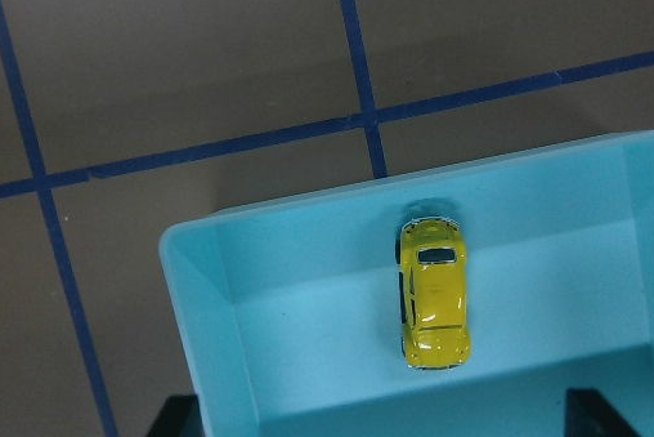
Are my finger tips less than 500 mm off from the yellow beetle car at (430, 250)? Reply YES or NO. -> YES
